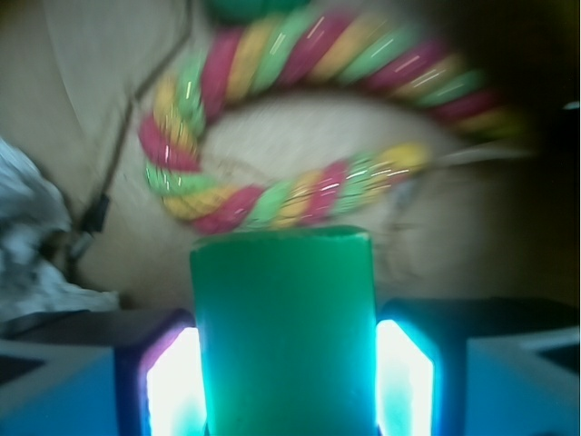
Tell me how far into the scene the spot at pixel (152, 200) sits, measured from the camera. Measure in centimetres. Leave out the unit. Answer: 11.5
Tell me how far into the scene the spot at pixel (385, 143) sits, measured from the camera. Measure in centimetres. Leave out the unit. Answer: 11.8
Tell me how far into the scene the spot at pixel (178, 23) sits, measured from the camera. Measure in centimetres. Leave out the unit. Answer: 11.1
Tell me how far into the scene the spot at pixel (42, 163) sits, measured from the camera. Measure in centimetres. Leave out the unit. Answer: 11.1
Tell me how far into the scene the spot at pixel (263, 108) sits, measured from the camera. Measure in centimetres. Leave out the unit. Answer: 11.7
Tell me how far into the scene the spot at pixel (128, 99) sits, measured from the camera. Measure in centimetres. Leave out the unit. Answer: 11.2
